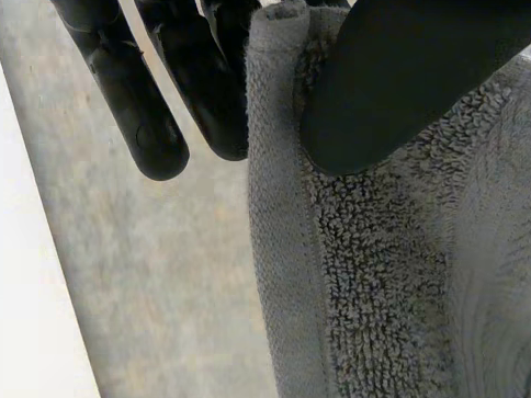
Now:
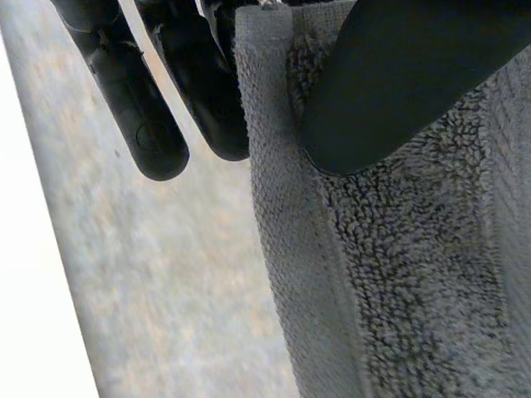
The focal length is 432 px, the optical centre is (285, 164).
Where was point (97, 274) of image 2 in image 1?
[95, 274]
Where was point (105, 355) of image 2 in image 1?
[106, 355]
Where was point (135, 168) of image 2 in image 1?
[134, 167]
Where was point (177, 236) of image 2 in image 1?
[174, 233]
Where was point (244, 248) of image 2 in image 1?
[242, 243]
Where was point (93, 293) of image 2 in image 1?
[92, 293]
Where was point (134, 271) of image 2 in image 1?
[133, 269]
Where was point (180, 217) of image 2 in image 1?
[177, 214]
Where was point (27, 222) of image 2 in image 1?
[24, 222]
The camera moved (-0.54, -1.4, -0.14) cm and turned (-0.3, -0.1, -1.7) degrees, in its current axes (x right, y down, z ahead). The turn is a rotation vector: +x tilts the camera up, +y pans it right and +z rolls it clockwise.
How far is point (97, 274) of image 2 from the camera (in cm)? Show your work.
In image 1: (95, 274)
Lens distortion: small
Corrected for the turn = (95, 274) rotated by (0.3, 0.1, 1.7) degrees = (93, 266)
Parallax in y = 266 - 274 = -8 px, too small to triangulate
Depth by eye: about 66.3 cm
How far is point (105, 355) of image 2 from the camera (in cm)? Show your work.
In image 1: (106, 355)
Lens distortion: small
Corrected for the turn = (106, 355) rotated by (0.3, 0.1, 1.7) degrees = (102, 347)
Parallax in y = 347 - 355 = -8 px, too small to triangulate
Depth by eye: about 65.3 cm
